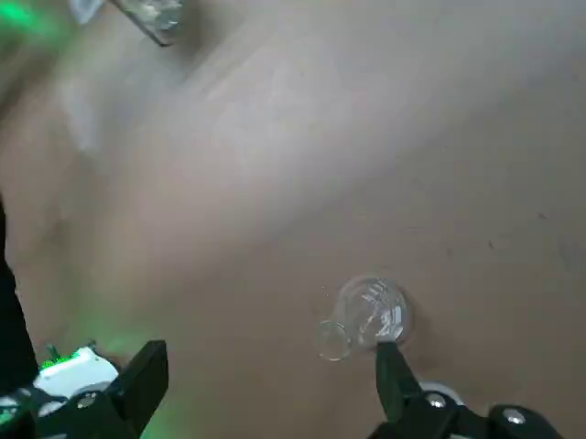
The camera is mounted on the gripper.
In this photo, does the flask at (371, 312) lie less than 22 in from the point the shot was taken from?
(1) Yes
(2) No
1
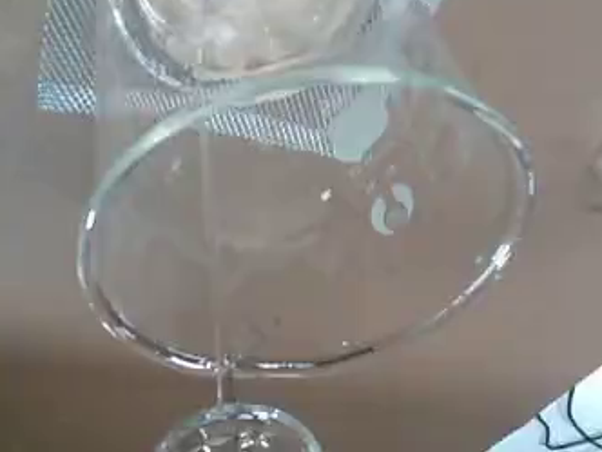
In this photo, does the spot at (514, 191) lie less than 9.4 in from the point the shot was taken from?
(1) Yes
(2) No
1
